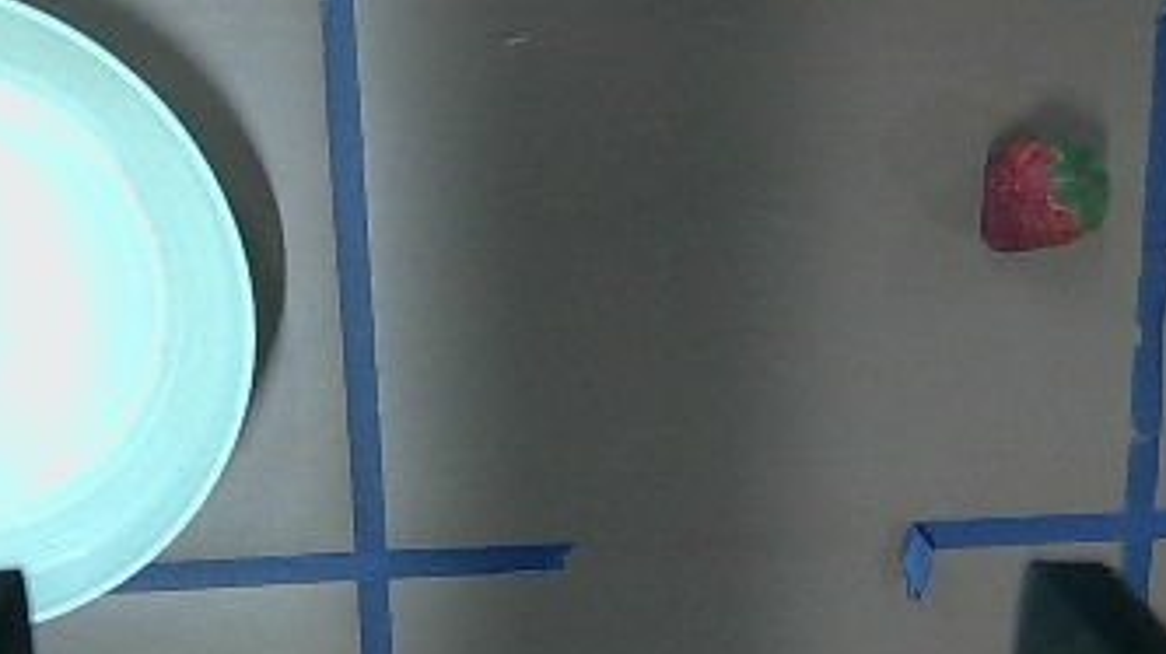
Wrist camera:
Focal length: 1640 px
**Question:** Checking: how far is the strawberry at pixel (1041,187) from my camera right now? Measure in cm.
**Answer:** I'd say 45.1 cm.

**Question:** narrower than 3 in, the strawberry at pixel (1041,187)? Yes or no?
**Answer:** yes

